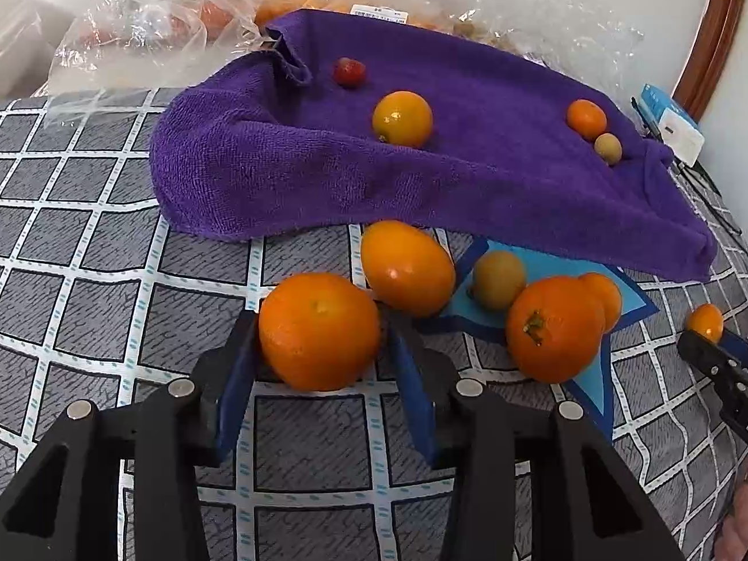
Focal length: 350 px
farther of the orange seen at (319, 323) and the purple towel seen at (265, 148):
the purple towel
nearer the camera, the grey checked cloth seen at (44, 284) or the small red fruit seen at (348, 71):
the grey checked cloth
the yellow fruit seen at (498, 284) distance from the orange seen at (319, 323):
8 cm
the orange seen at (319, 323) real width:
4 cm
